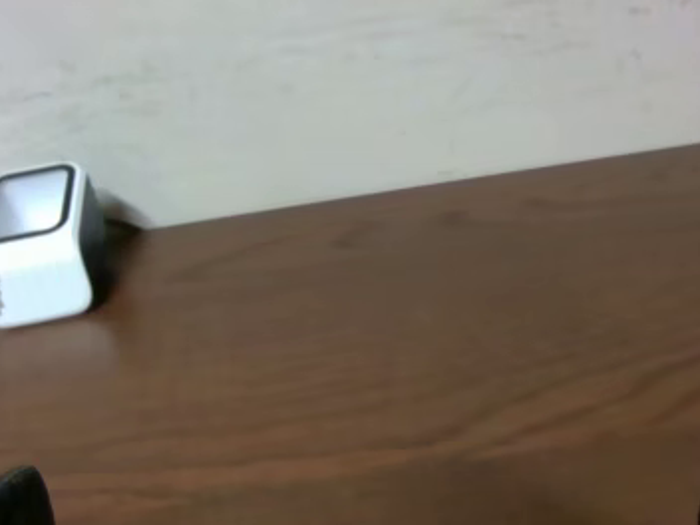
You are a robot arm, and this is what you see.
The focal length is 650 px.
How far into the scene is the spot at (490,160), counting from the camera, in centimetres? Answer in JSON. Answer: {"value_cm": 59.1}
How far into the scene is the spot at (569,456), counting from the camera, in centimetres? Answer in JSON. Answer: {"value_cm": 29.7}
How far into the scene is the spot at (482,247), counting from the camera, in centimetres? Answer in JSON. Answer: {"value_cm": 48.4}
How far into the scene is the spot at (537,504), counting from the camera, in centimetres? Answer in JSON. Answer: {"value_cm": 27.8}
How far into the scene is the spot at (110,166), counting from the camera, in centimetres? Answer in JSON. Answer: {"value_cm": 58.9}
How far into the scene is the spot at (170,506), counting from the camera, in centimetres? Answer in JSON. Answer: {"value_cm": 31.5}
